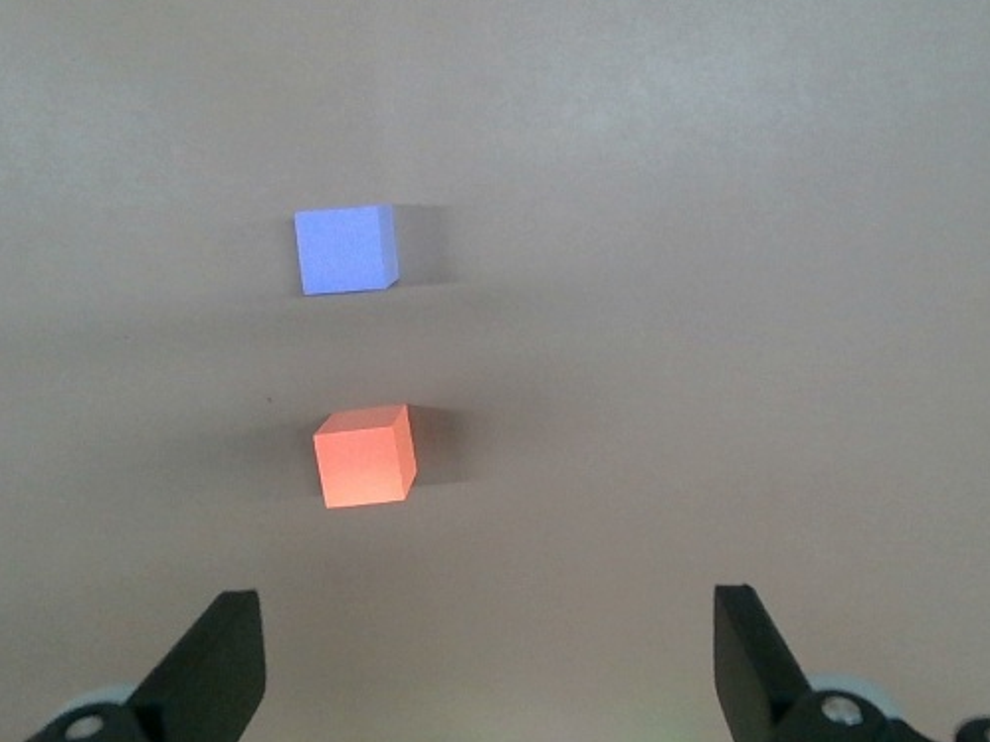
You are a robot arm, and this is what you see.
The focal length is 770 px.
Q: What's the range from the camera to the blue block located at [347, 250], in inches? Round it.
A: The camera is 22 inches from the blue block located at [347, 250].
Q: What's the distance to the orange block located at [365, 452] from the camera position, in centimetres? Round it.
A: That's 58 centimetres.
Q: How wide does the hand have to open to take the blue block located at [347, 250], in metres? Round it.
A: 0.07 metres
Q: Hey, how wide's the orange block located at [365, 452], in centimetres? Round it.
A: About 7 centimetres, judging by the image.
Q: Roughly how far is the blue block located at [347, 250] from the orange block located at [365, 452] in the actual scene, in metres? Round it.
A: 0.15 metres or so.
